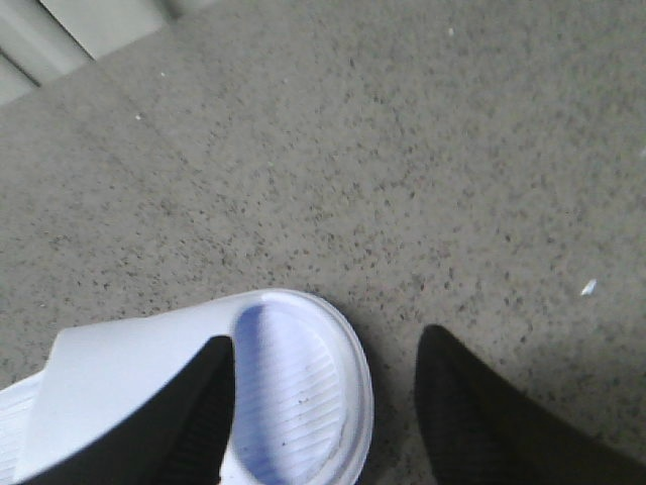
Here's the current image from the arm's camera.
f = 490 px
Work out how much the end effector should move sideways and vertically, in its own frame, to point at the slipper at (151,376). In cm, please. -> Left by 6.7 centimeters, down by 4.8 centimeters.
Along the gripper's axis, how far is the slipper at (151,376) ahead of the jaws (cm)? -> ~6.2 centimeters.
